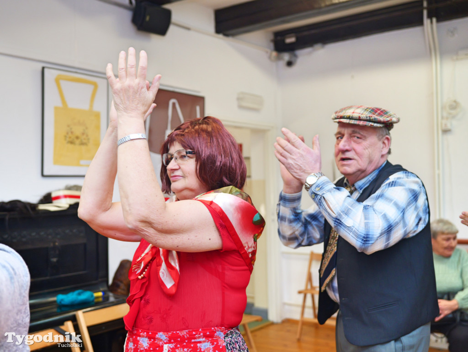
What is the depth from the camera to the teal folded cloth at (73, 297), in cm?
286.3
